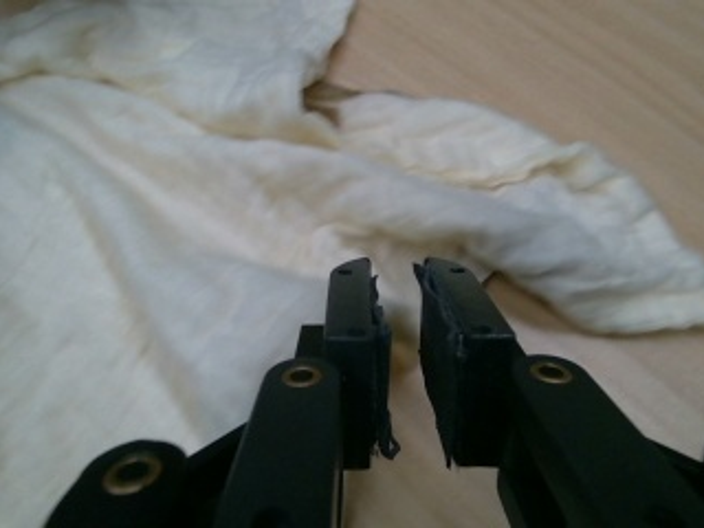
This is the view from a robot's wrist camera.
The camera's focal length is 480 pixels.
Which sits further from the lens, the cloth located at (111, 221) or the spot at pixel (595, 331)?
the cloth located at (111, 221)
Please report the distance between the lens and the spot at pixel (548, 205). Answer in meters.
Looks like 0.151 meters.
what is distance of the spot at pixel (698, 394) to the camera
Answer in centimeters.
Roughly 13.3 centimeters.
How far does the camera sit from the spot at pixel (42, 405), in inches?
Maybe 5.0 inches.
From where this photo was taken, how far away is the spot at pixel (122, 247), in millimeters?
Around 157 millimeters.
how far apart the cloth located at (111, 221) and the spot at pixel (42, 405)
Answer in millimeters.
About 64 millimeters, straight-line.
